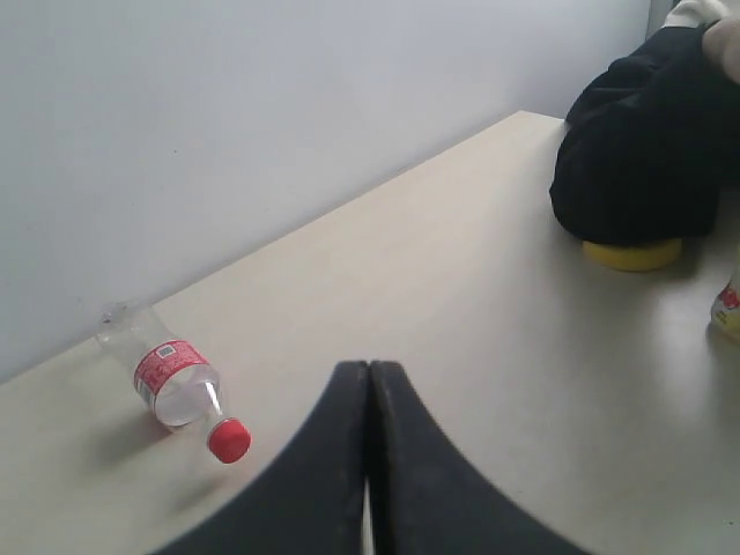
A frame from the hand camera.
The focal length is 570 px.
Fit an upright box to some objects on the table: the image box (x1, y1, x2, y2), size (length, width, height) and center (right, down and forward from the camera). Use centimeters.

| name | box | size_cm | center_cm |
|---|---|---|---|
| clear plastic bottle | [96, 303, 251, 464] | [27.6, 5.8, 6.2] | [-20.0, 8.7, 55.3] |

